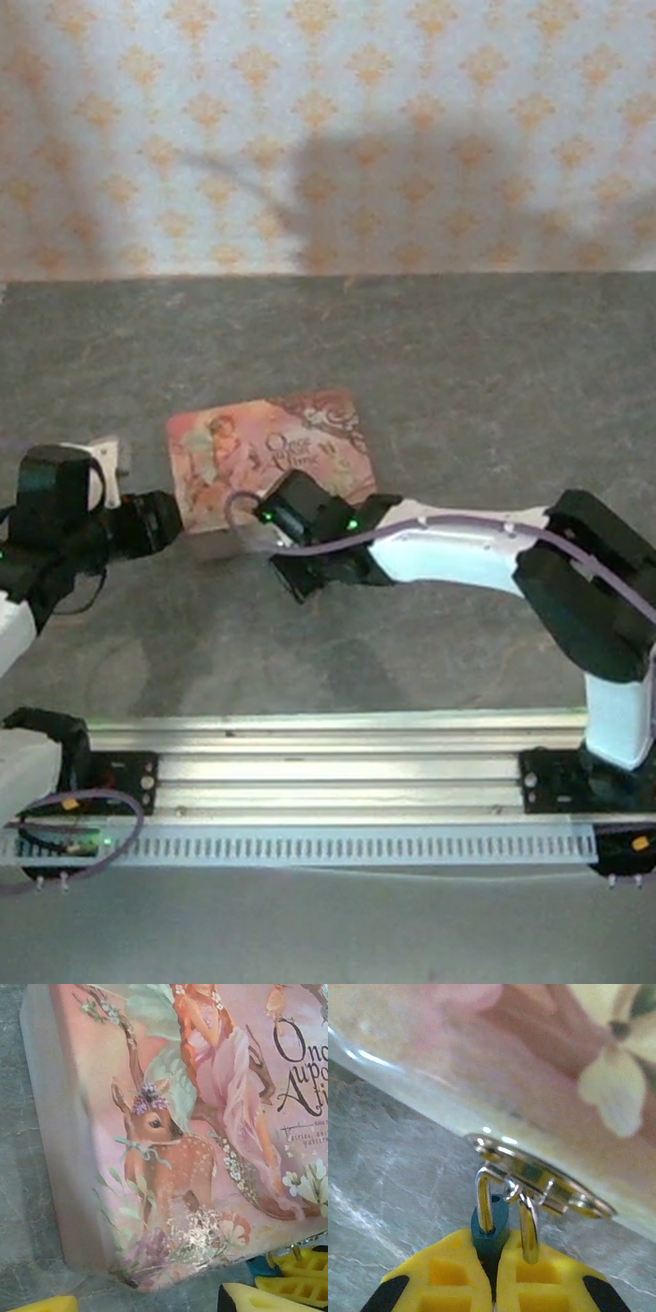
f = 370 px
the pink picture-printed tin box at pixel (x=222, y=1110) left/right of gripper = right
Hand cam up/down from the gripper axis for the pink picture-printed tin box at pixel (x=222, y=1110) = up
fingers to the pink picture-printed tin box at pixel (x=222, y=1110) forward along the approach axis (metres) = 0.10
